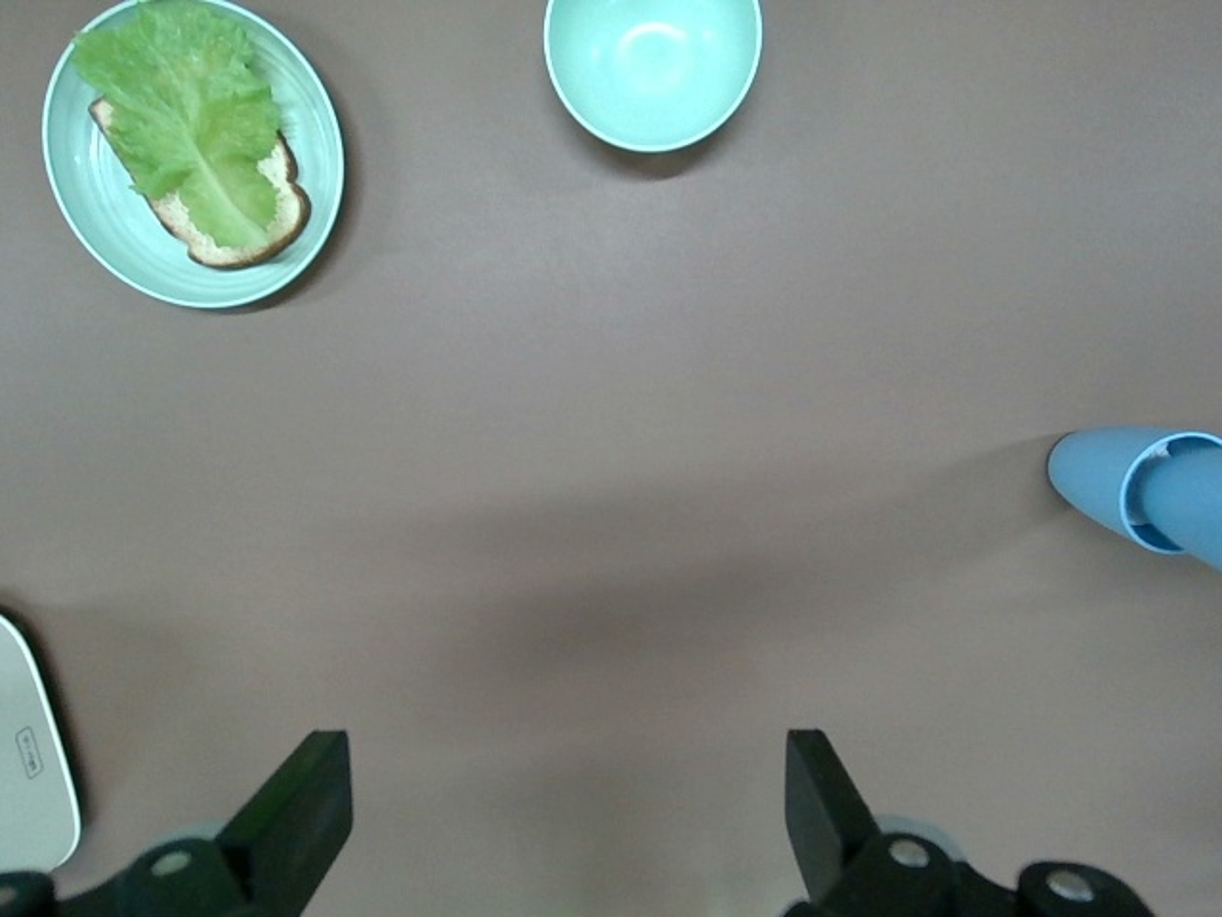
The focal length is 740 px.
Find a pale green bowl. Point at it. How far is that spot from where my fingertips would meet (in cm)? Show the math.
Where the fingertips would meet: at (570, 746), depth ≈ 16.4 cm
Pale green bowl: at (652, 67), depth ≈ 50.5 cm
Forward = object depth - fingertip depth = 50.5 - 16.4 = 34.1 cm
Right of the fingertips ≈ 3.4 cm
Down from the fingertips ≈ -33.6 cm
Straight-line distance = √(forward² + right² + down²) = √(34.1² + 3.4² + (-33.6)²) = 48.0 cm
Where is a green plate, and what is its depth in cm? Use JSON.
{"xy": [67, 209], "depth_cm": 51.0}
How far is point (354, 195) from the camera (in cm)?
52.6
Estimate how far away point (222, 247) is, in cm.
50.7
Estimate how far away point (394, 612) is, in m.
0.587
